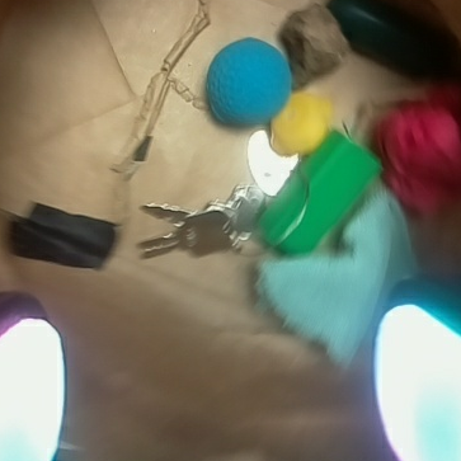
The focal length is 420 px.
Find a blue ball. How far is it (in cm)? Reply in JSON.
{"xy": [249, 81], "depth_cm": 19.3}
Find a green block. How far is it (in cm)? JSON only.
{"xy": [319, 192], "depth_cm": 20.1}
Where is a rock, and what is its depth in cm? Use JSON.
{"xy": [313, 40], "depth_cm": 20.1}
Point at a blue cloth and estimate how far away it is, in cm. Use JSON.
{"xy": [342, 280], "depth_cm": 19.4}
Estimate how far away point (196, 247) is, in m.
0.23
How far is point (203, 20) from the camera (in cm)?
22.4
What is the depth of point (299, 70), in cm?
21.4
